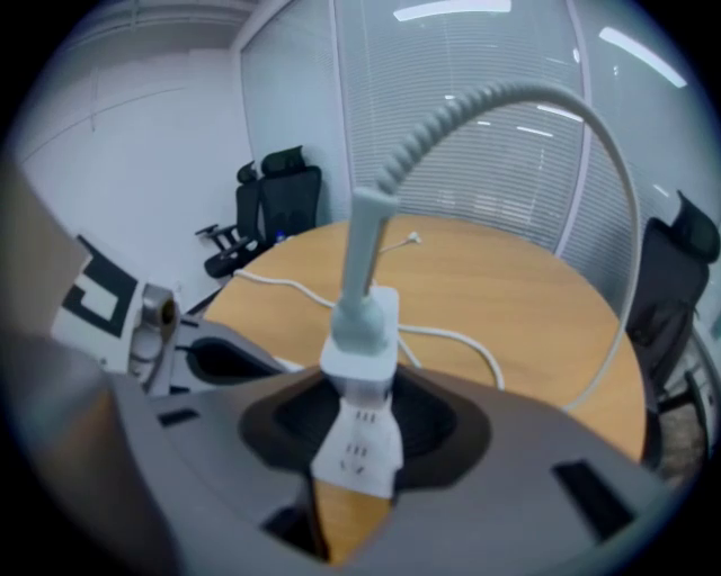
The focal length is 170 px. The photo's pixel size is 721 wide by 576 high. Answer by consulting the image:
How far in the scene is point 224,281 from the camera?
1542 millimetres

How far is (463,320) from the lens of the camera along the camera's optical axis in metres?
0.228

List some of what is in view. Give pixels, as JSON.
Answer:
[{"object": "charger", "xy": [364, 336]}]

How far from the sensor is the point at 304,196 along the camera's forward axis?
37.23 inches

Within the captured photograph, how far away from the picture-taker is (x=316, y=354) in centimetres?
19.4

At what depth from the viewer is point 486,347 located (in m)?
0.184

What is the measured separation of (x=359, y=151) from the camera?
28.69 inches

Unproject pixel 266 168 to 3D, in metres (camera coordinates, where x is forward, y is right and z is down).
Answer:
(0.907, -0.649, -0.773)

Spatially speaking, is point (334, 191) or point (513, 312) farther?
point (334, 191)

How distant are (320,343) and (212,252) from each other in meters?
1.889

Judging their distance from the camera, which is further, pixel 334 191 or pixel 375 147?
pixel 334 191

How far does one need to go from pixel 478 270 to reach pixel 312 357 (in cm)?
36.8

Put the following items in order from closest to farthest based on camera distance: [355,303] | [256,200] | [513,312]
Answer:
[355,303] → [513,312] → [256,200]

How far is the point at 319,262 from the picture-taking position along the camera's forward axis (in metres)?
0.396

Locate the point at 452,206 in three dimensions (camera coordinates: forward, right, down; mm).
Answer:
(661, 388, -343)

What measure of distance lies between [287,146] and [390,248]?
3.762ft

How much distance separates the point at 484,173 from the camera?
0.512 meters

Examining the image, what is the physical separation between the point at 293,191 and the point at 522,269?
1.187 meters
